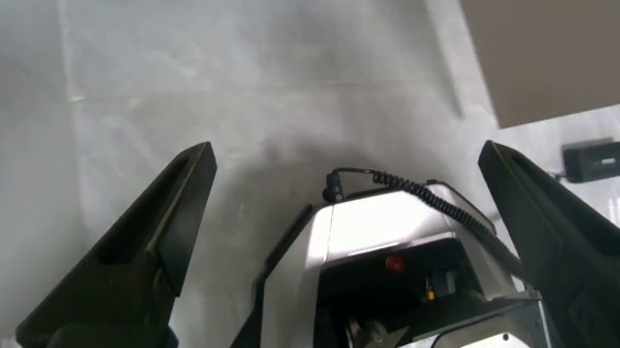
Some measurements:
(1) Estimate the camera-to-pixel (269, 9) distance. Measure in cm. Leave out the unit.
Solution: 78.9
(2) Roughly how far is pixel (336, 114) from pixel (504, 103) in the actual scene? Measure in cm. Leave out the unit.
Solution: 39.8
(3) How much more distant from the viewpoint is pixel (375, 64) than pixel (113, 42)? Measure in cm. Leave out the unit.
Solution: 12.9
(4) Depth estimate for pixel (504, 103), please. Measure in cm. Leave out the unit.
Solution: 82.6
